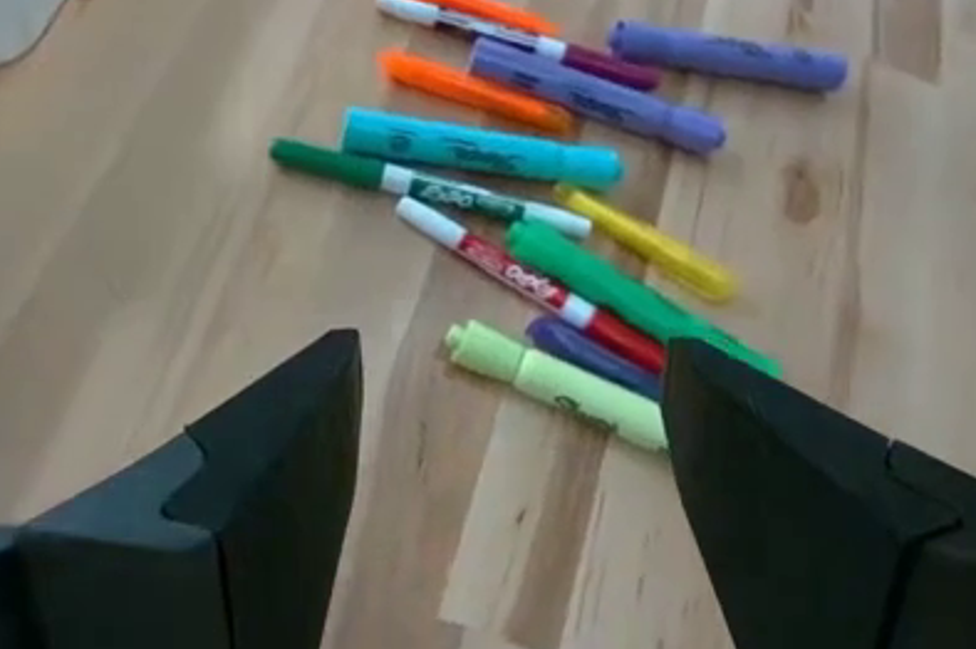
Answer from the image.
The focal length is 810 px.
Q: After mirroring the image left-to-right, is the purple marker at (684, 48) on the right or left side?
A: left
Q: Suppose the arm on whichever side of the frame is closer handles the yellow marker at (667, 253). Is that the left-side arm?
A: no
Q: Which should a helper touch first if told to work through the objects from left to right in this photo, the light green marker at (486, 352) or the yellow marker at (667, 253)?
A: the light green marker
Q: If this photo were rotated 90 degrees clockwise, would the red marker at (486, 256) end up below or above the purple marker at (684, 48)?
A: above
